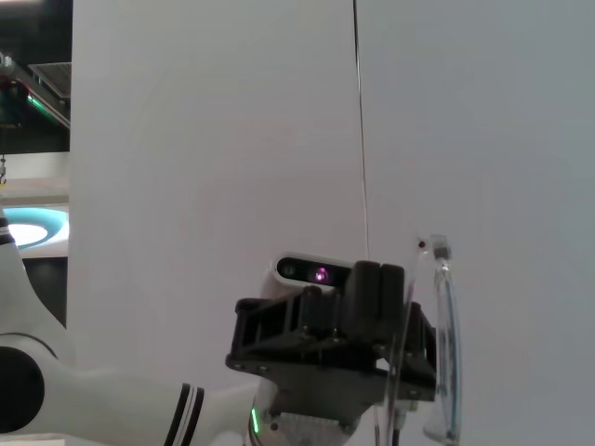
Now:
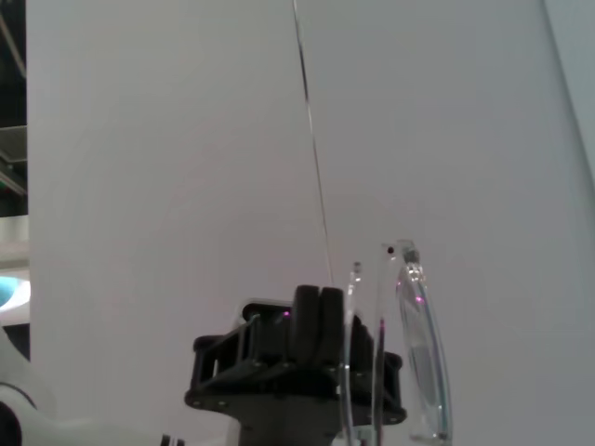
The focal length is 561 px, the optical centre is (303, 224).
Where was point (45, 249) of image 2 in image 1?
[84, 192]
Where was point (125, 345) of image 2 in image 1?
[157, 292]
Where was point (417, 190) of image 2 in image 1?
[465, 156]
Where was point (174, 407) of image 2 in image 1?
[202, 356]
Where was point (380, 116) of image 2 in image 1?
[432, 74]
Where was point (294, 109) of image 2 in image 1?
[340, 62]
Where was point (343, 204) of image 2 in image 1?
[384, 166]
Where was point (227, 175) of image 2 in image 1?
[267, 128]
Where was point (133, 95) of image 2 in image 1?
[176, 39]
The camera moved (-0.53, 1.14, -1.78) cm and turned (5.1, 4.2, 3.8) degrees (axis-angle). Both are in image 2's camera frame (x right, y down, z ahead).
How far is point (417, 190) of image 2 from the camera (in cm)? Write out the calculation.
Same point in image 1: (465, 156)
Lens distortion: small
Corrected for the turn = (465, 156) rotated by (-5.1, -4.2, -3.8) degrees = (417, 198)
Parallax in y = 198 − 190 = 8 px, too small to triangulate
Depth ≈ 78.4 cm
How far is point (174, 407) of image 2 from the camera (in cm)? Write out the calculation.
Same point in image 1: (202, 356)
Lens distortion: small
Corrected for the turn = (202, 356) rotated by (-5.1, -4.2, -3.8) degrees = (167, 421)
Parallax in y = 421 − 407 = 14 px
Pixels from centre = 421 − 224 = 197 px
Depth = (focal length × move down − pixels from centre × move ahead) ÷ parallax = (561 × 1.14 − 197 × (-1.78)) ÷ 14 = (639.54 − (-350.66)) ÷ 14 = 990.2 ÷ 14 = 70.7 cm
